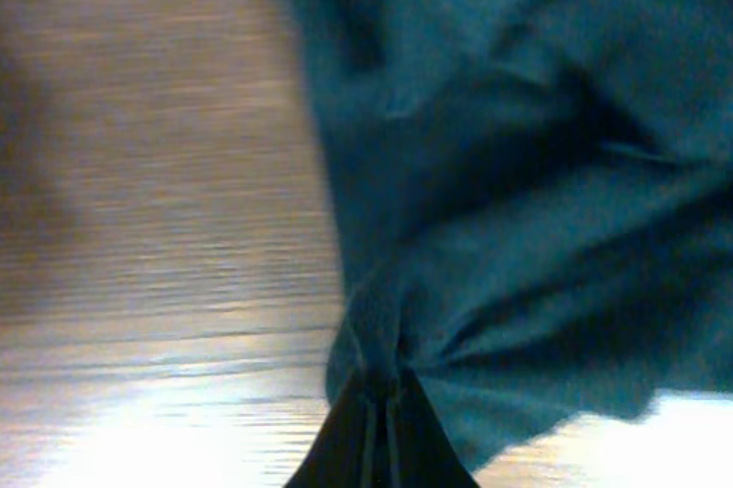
lateral correction for the cloth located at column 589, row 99	right
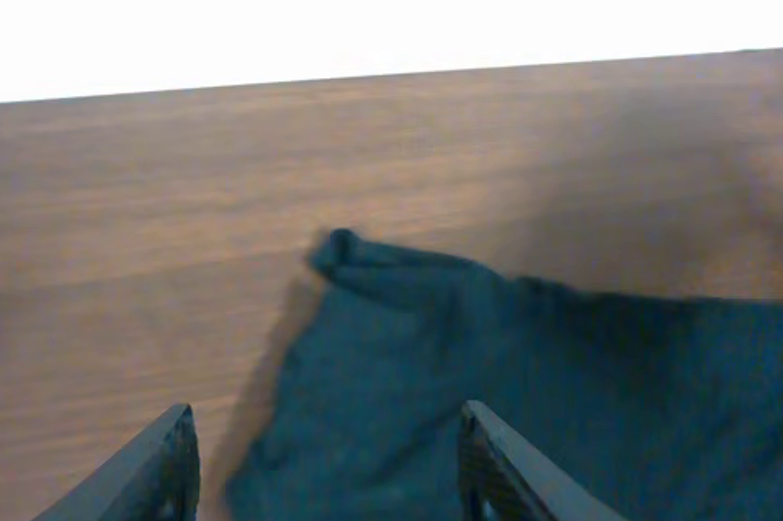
lateral correction for the cloth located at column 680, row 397	right
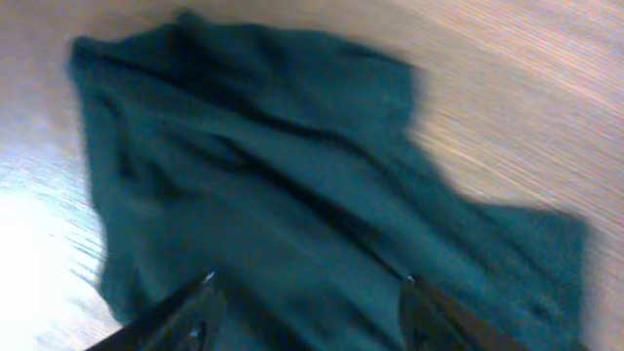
lateral correction for the cloth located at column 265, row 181	left
